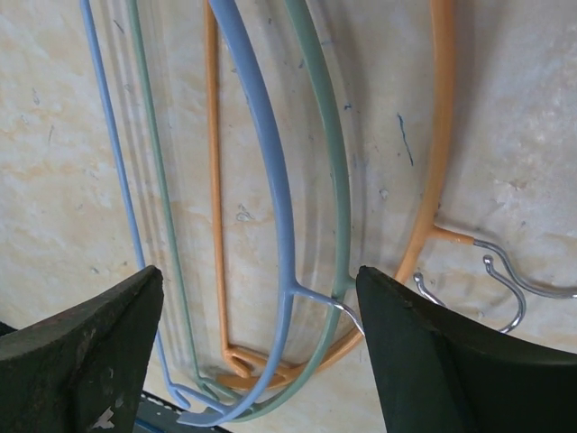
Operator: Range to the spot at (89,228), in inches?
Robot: Around 11.5 in.
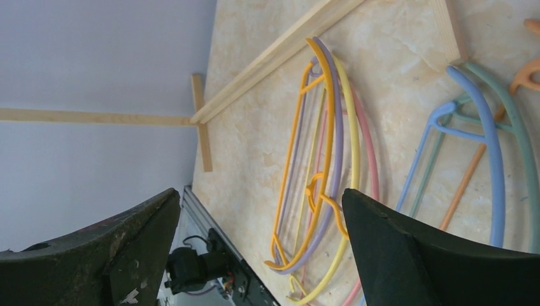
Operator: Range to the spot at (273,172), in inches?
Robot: Around 20.4 in.
